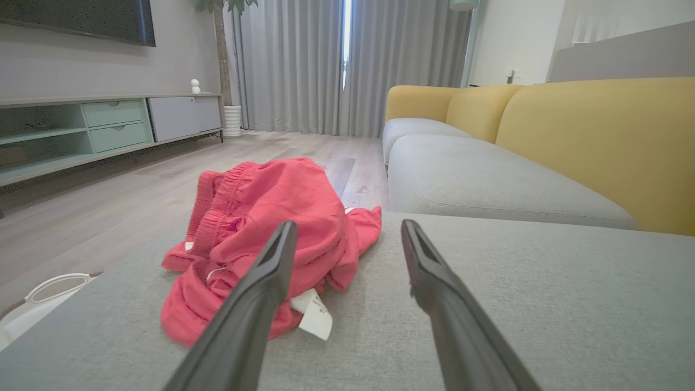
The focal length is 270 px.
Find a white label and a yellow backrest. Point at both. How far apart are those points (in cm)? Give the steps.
White label: at (317, 319), depth ≈ 20.9 cm
Yellow backrest: at (604, 129), depth ≈ 79.9 cm
Gap across the image ≈ 89.8 cm
Depth gap = 79.9 − 20.9 = 59.0 cm
Distance = √(gap across the image² + depth gap²) = √(89.8² + 59.0²) = 107.4 cm
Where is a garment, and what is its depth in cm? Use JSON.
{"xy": [225, 221], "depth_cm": 23.4}
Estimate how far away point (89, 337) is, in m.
0.219
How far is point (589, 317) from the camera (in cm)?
24.1
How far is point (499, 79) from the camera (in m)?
2.272
